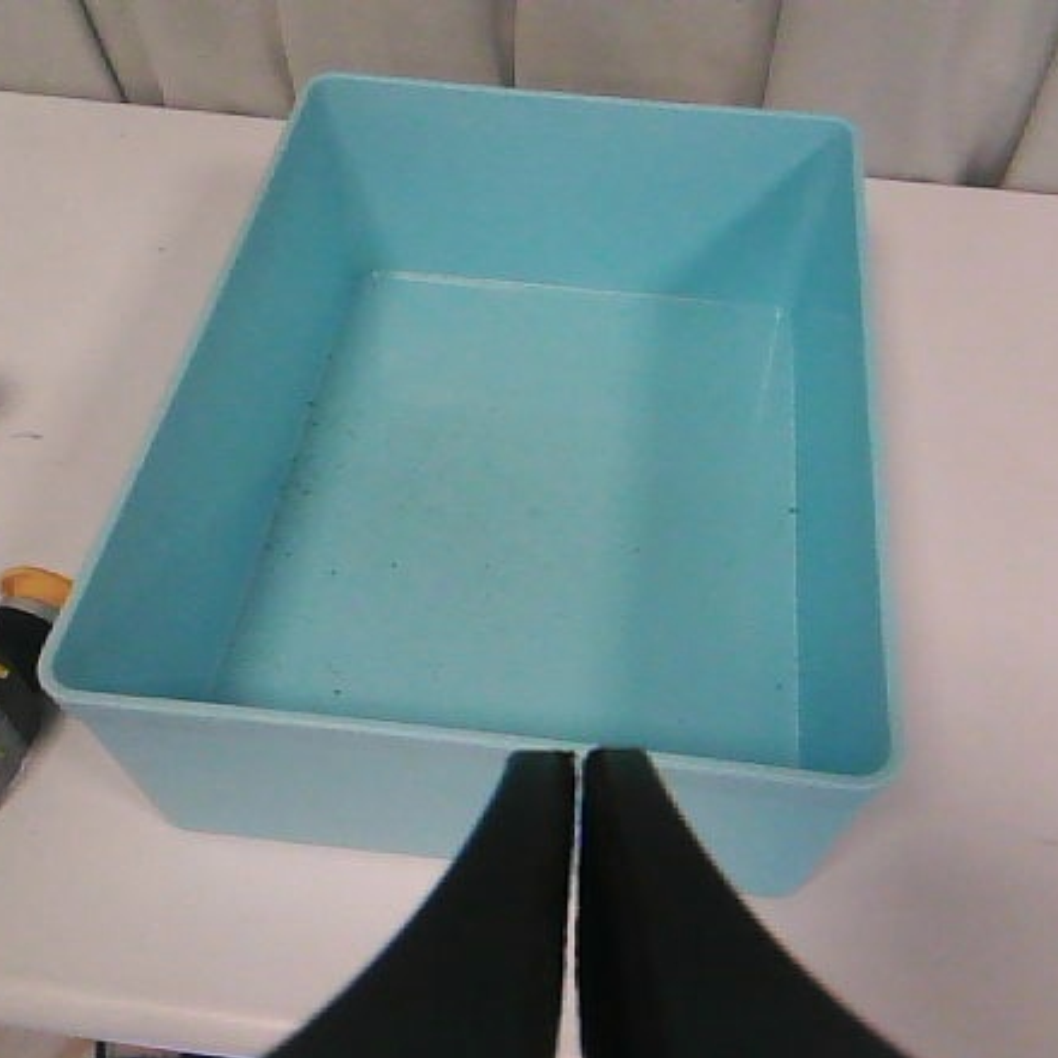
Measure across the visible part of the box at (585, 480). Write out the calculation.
True size ≈ 23.4 cm
Endpoints: (151, 433), (875, 513)
Size in the image = √((875 - 151)² + (513 - 433)²) = 728 px
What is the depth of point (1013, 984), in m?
0.387
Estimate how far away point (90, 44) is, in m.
0.640
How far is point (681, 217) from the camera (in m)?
0.545
